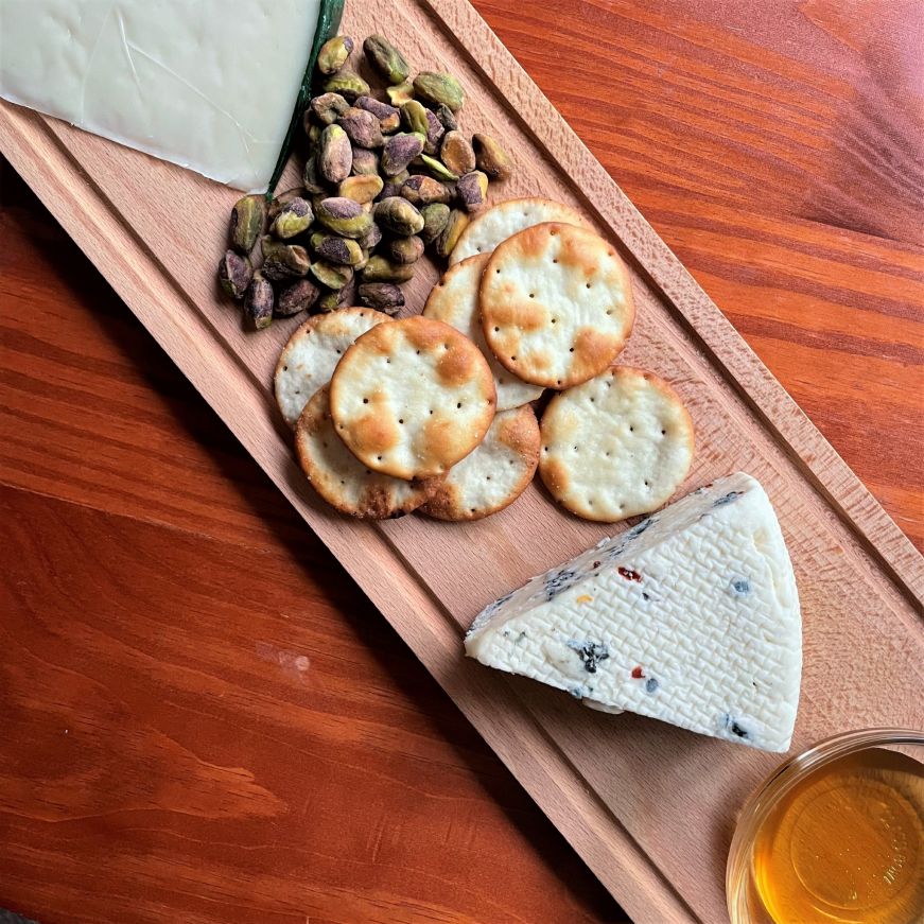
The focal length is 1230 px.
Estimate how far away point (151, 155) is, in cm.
38.6
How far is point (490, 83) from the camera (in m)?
0.386
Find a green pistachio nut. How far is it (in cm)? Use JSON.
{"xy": [259, 301], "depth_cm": 37.6}
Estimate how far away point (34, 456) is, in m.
0.400
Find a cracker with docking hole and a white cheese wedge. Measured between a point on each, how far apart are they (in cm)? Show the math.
Cracker with docking hole: pixel (412, 398), depth ≈ 37.2 cm
White cheese wedge: pixel (668, 622), depth ≈ 36.0 cm
Difference in the image plane ≈ 10.1 cm
Depth difference = 37.2 - 36.0 = 1.2 cm
Straight-line distance = √(difference in the image plane² + depth difference²) = √(10.1² + 1.2²) = 10.2 cm
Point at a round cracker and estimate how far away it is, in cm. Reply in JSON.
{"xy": [555, 303], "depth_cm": 37.5}
